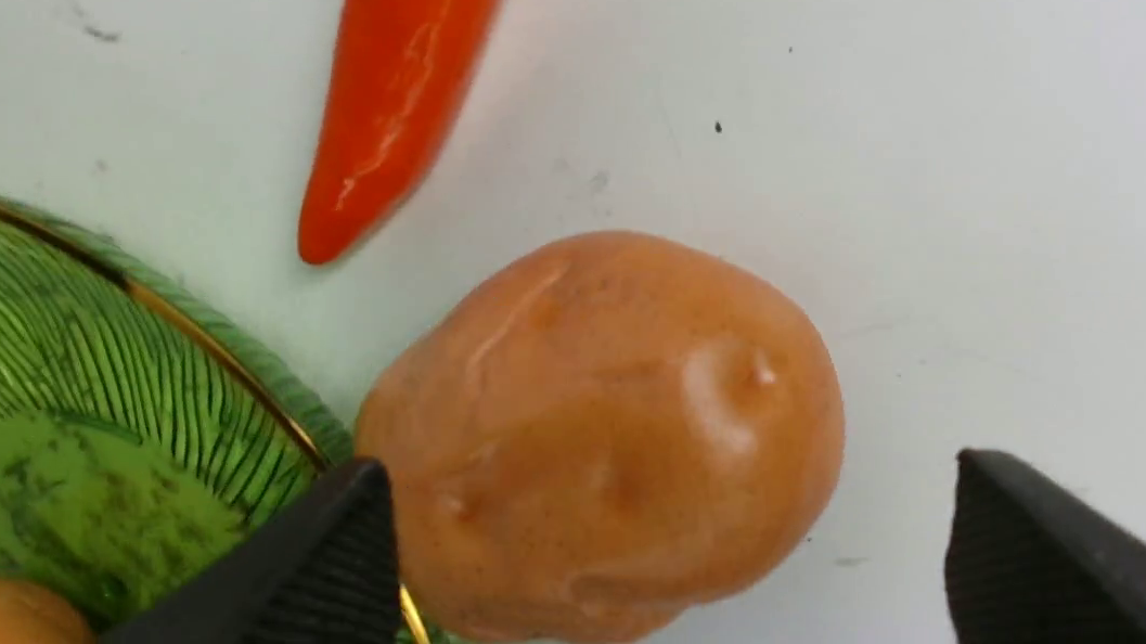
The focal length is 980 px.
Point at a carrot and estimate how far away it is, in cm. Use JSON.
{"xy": [397, 60], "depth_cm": 17.8}
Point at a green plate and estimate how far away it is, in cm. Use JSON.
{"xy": [84, 373], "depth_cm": 24.3}
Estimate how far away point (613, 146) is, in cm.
19.3
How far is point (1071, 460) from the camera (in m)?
0.187
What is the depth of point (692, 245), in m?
0.194
